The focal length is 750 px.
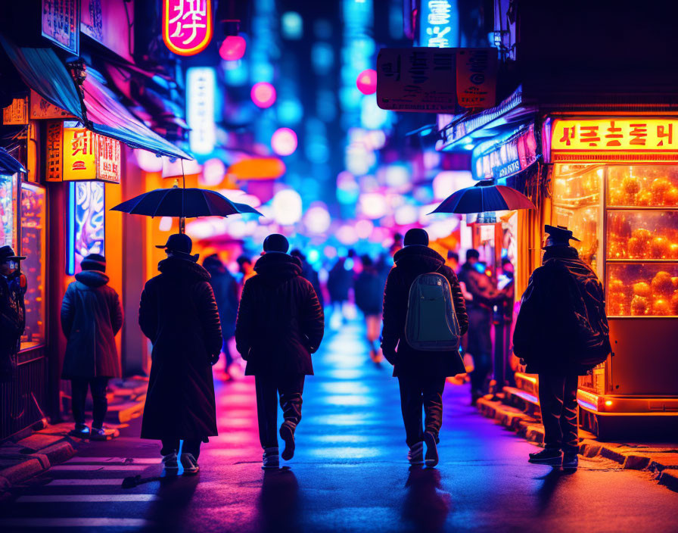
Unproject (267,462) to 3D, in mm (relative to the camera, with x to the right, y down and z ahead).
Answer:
(-699, 1919, 7375)

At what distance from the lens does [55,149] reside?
10.1 metres

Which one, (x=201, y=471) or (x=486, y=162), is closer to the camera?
(x=201, y=471)

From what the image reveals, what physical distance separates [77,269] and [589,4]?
7.78 metres

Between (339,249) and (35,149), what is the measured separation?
203ft

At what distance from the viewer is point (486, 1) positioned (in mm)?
11961

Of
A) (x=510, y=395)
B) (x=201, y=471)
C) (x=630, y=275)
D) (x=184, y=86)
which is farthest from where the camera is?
(x=184, y=86)

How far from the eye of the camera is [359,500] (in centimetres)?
623

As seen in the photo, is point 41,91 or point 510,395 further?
point 510,395

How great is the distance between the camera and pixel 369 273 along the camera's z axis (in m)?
18.1

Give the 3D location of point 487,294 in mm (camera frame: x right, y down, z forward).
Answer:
(2320, 431, 11773)

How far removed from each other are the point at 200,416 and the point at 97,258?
3303 millimetres

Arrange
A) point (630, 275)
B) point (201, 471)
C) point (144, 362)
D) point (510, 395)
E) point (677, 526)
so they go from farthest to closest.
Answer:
point (144, 362), point (510, 395), point (630, 275), point (201, 471), point (677, 526)

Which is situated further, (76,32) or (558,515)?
(76,32)

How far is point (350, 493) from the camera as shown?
21.2 ft

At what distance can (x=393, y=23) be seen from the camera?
65.9m

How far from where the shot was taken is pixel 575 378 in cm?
740

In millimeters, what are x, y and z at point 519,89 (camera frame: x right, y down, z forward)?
(2224, -2177, 9297)

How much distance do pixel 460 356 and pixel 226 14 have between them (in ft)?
37.6

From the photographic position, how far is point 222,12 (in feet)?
55.9

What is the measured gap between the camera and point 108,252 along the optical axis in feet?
44.8

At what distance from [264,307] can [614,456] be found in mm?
3999

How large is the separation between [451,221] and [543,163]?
877cm
